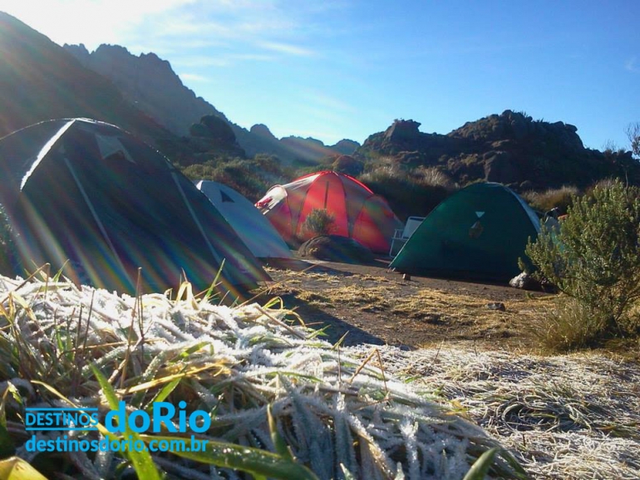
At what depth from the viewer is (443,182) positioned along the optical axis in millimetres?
21438

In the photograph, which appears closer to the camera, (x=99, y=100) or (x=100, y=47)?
(x=99, y=100)

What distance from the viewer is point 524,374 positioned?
7.15 ft

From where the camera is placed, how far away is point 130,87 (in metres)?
70.3

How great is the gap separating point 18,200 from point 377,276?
5.25 metres

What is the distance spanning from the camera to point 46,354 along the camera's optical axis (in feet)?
3.60

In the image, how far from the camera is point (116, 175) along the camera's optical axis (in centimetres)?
544

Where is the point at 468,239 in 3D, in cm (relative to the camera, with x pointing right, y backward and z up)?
(265, -943, 1)

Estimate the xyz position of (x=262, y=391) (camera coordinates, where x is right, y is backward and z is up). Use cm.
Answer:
(-12, -108, -31)

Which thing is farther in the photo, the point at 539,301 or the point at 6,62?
the point at 6,62

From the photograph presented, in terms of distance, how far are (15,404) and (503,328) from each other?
4.62 meters

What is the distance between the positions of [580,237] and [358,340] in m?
2.03

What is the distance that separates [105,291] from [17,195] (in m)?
4.02

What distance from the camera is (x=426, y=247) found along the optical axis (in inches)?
376

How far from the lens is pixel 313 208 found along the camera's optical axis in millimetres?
13594

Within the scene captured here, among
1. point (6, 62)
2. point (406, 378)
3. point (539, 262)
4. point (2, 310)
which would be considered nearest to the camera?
point (2, 310)

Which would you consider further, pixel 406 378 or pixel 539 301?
pixel 539 301

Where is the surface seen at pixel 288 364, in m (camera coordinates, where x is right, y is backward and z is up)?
(-0.07, -1.23, -0.29)

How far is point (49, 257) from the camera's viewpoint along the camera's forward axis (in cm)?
487

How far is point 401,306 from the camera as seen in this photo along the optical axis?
5.93m

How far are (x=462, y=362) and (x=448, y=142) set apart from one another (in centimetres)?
4127

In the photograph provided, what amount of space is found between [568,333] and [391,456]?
3120 millimetres

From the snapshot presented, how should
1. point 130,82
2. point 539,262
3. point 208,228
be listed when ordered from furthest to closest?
1. point 130,82
2. point 208,228
3. point 539,262
